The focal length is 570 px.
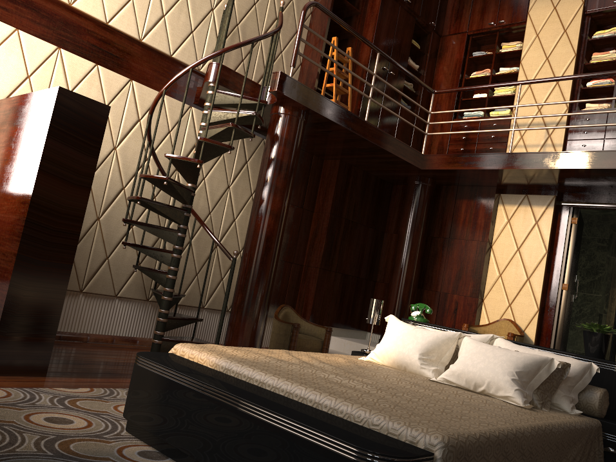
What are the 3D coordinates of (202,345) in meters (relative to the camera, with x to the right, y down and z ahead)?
(-0.50, 0.54, 2.71)

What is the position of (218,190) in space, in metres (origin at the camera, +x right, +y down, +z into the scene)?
(-0.84, -0.38, 5.42)

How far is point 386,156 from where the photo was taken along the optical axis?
579cm

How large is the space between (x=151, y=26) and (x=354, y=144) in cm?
212

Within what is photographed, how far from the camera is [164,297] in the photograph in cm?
442

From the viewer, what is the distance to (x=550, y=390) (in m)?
2.88

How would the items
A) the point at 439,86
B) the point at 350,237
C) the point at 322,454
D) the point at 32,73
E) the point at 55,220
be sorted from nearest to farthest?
the point at 322,454
the point at 55,220
the point at 32,73
the point at 350,237
the point at 439,86

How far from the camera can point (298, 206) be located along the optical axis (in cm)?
621

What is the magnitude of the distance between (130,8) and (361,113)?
260 centimetres

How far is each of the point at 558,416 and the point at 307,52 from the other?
4.56m

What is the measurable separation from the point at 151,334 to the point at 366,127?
270 centimetres

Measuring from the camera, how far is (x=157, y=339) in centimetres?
439

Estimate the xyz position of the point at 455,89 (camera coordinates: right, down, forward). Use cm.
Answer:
(155, -149, 599)

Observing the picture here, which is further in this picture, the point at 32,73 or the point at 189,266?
the point at 189,266

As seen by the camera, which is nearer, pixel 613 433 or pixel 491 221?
pixel 613 433

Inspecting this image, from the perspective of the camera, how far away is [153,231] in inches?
174

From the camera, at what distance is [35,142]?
3.14m

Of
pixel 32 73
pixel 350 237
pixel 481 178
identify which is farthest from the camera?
pixel 350 237

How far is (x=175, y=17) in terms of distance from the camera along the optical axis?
495cm

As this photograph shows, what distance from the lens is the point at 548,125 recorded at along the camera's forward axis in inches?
235

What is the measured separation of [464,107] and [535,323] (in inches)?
110

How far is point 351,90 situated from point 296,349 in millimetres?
2713

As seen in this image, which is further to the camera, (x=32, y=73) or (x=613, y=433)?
(x=32, y=73)
